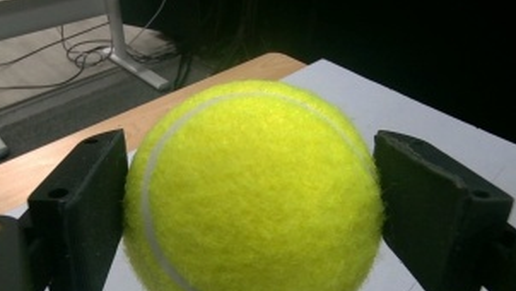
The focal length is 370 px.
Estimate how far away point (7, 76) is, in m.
1.837
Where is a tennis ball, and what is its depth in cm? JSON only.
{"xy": [253, 207], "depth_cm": 8.4}
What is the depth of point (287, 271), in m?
0.085
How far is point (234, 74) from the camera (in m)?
0.606
